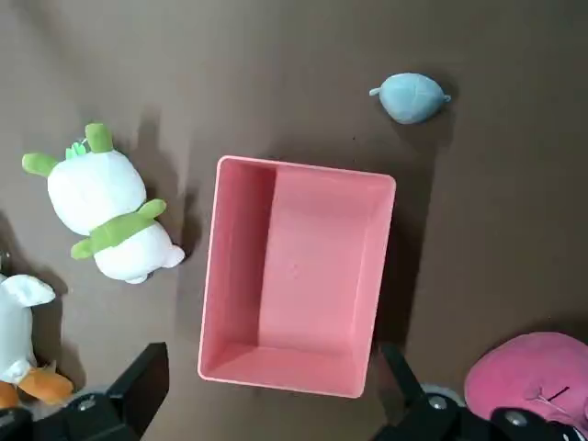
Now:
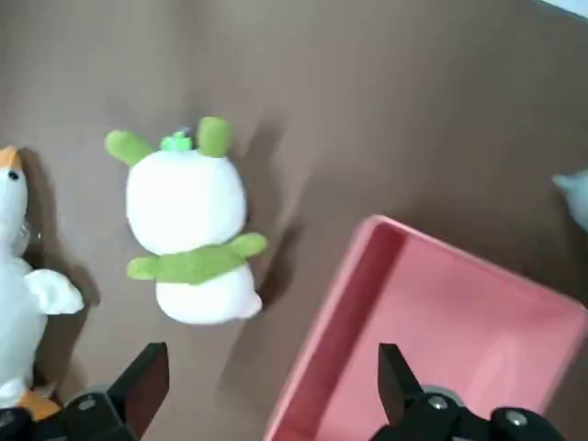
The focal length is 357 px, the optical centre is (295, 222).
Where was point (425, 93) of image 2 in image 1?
[255, 56]
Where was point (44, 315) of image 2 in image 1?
[27, 308]
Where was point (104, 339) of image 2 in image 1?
[80, 316]
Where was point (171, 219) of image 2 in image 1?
[84, 204]
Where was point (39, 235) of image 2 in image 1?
[7, 254]
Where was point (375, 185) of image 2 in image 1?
[240, 138]
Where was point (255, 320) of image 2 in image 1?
[184, 267]
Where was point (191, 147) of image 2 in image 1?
[87, 150]
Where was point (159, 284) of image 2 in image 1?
[95, 255]
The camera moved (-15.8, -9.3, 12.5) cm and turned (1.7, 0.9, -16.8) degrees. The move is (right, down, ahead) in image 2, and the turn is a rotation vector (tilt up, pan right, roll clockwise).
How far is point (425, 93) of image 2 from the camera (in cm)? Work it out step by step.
Same point in image 1: (255, 56)
Lens distortion: small
Without the rotation = (255, 56) rotated by (-1.7, -0.9, 16.8) degrees = (298, 63)
Parallax in x = 298 − 425 = -127 px
Pixels from centre = 298 − 295 = 3 px
Depth = (focal length × move right − pixels from centre × move ahead) ÷ parallax = (357 × (-15.8) − 3 × 12.5) ÷ (-127) = (-5640.6 − 37.5) ÷ (-127) = -5678.1 ÷ (-127) = 44.7 cm
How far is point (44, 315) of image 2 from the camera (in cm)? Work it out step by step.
Same point in image 1: (27, 308)
Lens distortion: small
Without the rotation = (27, 308) rotated by (-1.7, -0.9, 16.8) degrees = (2, 237)
Parallax in y = 237 − 315 = -78 px
Pixels from centre = 237 − 222 = 15 px
Depth = (focal length × move down − pixels from centre × move ahead) ÷ parallax = (357 × (-9.3) − 15 × 12.5) ÷ (-78) = (-3320.1 − 187.5) ÷ (-78) = -3507.6 ÷ (-78) = 45.0 cm
